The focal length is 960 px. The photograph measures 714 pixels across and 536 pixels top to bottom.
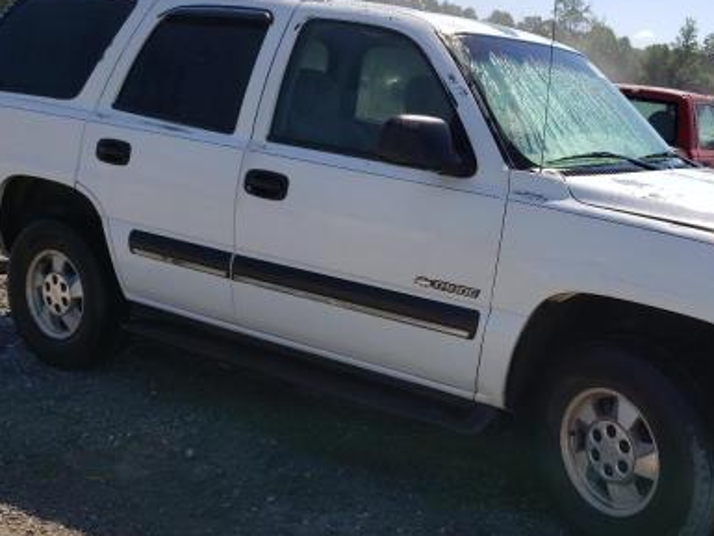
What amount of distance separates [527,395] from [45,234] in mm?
2852

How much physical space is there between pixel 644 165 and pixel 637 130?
0.43 metres

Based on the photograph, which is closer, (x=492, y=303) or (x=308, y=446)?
(x=492, y=303)

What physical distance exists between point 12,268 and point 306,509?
2.49 m

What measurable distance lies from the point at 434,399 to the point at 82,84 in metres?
2.60

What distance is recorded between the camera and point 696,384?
3413 mm

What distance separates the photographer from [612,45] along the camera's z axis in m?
60.5

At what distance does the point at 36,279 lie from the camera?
5.54 metres

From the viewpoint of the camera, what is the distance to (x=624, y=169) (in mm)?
4065

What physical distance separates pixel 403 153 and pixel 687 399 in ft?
4.58

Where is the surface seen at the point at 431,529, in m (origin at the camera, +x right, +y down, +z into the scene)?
(0.30, 1.05, 3.86)

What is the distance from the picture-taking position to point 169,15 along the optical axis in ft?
16.5

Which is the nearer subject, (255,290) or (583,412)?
(583,412)

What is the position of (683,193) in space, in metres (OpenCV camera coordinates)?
(1.30, -0.30, 3.74)

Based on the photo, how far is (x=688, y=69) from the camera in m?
62.4

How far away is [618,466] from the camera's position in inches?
143

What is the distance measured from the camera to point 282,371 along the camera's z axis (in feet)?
14.5

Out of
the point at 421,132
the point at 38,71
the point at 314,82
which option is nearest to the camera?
the point at 421,132

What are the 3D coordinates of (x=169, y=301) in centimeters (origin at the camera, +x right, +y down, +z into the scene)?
(-93, 17, 494)

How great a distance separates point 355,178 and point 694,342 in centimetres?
154

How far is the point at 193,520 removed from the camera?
3.91m

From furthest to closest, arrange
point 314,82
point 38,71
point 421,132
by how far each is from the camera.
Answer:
point 38,71 → point 314,82 → point 421,132
